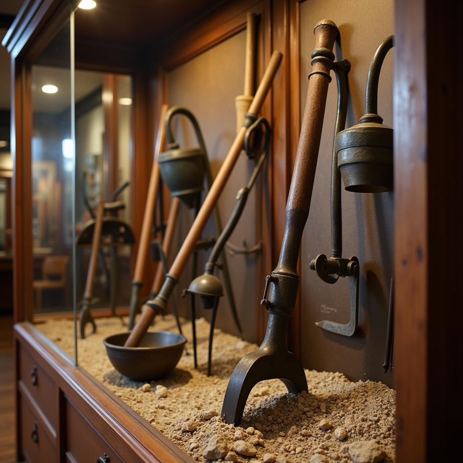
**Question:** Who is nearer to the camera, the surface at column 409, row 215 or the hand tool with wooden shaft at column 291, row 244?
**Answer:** the surface at column 409, row 215

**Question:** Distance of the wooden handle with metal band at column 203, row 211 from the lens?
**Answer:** 234 cm

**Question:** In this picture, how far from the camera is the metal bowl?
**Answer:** 217 cm

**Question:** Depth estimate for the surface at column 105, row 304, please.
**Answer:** 345 cm

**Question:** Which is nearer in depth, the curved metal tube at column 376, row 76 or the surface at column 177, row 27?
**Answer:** the curved metal tube at column 376, row 76

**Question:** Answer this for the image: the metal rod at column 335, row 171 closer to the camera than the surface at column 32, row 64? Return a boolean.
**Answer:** true

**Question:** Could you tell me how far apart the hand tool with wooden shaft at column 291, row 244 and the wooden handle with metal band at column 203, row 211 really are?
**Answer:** 57 cm

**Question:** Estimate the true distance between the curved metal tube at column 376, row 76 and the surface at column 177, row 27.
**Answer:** 135 cm

